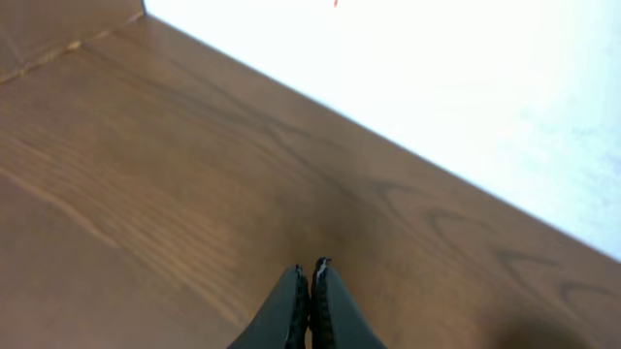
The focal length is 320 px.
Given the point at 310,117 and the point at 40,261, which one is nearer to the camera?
the point at 40,261

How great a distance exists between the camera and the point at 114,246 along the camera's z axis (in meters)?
0.344

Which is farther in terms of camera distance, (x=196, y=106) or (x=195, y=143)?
(x=196, y=106)

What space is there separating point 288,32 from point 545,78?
1.105 ft

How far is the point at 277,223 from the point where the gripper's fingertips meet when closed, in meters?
0.308

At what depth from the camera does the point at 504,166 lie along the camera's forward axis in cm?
45.7

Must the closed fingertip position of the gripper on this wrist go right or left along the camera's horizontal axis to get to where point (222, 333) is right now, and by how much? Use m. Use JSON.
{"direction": "left", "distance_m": 0.092}

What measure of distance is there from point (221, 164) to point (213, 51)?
243mm

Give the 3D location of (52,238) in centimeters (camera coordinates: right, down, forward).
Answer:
(-28.0, 6.9, 33.6)

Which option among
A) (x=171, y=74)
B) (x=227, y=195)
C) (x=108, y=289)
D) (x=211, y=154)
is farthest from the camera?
(x=171, y=74)

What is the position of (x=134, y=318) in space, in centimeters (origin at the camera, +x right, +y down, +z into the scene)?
(-17.8, 14.3, 31.1)

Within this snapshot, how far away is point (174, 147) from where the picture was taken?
0.431 m

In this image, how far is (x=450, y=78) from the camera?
404mm

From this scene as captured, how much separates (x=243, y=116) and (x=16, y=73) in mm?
319

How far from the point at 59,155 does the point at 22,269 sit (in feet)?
0.471

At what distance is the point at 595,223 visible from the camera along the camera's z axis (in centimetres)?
45.7

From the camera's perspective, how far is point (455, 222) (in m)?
0.457

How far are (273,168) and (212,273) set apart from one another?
16.3 cm

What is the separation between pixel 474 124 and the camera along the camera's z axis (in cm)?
43.3

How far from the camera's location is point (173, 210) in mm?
380

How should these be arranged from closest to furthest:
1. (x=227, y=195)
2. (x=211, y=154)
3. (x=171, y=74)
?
(x=227, y=195) → (x=211, y=154) → (x=171, y=74)

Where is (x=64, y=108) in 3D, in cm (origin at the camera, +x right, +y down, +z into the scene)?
(-34.3, -9.2, 42.9)

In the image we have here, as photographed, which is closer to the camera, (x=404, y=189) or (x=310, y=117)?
(x=404, y=189)

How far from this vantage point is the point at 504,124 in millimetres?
415

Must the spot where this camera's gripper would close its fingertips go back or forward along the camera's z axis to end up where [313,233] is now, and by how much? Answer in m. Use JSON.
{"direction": "forward", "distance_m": 0.308}

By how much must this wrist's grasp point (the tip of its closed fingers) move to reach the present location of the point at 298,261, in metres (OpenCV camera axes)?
(-0.017, 0.070, 0.283)

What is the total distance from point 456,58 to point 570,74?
0.390 ft
